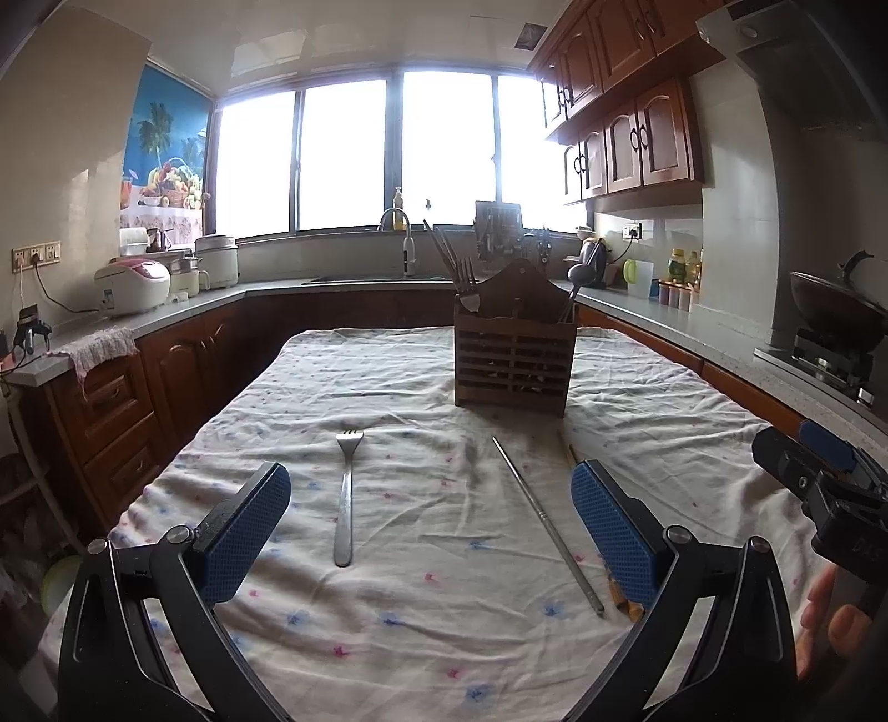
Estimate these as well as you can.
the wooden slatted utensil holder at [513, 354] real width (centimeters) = 14.4
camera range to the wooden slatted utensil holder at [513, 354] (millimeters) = 396
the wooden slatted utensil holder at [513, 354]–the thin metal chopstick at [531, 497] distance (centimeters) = 18.3
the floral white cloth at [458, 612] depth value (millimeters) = 161
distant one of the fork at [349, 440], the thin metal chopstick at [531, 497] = fork
